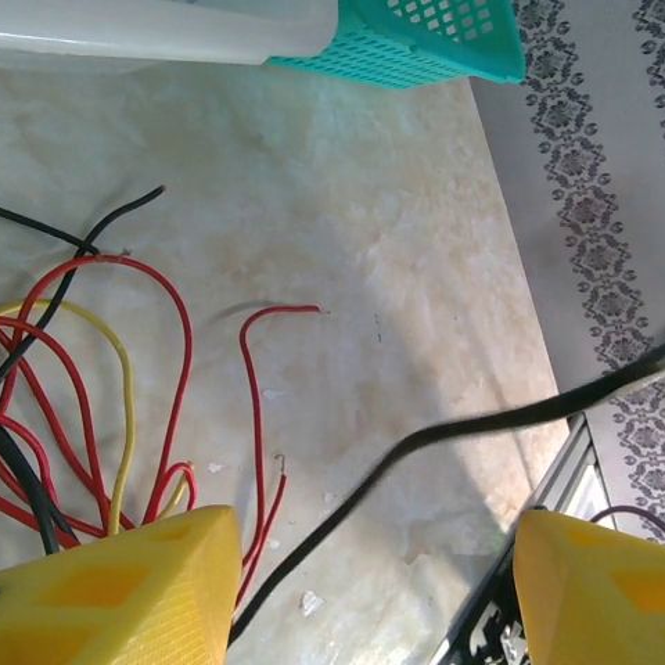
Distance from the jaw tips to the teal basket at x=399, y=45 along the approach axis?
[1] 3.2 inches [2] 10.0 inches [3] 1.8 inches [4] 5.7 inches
2
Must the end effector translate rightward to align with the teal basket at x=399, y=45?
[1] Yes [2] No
1
